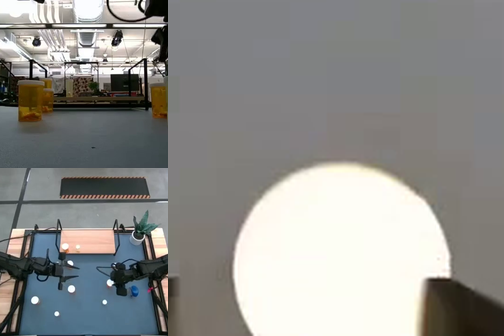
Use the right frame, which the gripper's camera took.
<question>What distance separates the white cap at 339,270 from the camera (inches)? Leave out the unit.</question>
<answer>5.9</answer>
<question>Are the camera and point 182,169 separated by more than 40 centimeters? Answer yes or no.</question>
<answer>no</answer>
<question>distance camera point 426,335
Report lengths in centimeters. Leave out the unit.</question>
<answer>10.8</answer>
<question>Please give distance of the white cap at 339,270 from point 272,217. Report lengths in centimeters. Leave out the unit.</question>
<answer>1.7</answer>
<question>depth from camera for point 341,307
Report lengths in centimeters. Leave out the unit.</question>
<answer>14.7</answer>
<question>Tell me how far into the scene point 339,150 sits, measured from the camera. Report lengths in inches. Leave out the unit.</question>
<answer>8.7</answer>
